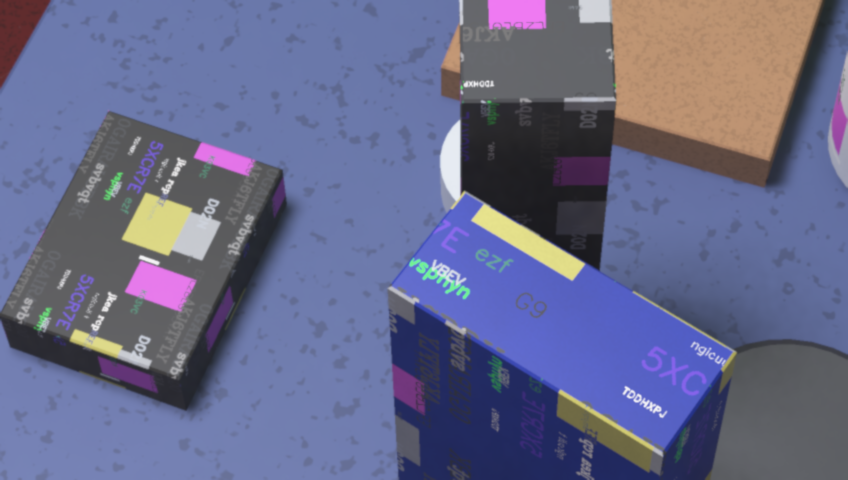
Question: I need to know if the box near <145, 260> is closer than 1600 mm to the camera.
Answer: yes

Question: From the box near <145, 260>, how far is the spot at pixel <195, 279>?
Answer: 19 mm

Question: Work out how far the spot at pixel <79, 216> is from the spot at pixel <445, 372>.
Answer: 210 mm

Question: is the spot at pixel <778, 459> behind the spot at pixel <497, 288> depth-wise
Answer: yes

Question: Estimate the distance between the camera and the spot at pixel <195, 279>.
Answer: 874 mm

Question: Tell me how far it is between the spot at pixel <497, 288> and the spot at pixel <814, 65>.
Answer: 282 mm

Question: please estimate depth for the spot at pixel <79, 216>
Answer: 887 mm

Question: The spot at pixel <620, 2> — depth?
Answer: 934 mm

